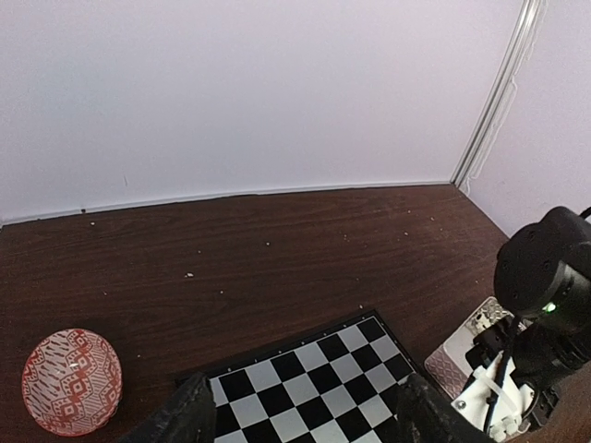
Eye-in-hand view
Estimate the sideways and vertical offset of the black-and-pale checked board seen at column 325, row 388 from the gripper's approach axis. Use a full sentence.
In the gripper frame, pointing the fingers straight at the black-and-pale checked board seen at column 325, row 388 calls for a shift of 0.021 m to the right and 0.206 m down.
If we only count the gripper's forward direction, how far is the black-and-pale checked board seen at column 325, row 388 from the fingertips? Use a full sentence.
Counting only the direction the gripper points, the black-and-pale checked board is ahead of the jaw tips by 0.155 m.
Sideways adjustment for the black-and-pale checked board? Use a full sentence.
The left/right displacement of the black-and-pale checked board relative to the tool tip is 0.021 m to the right.
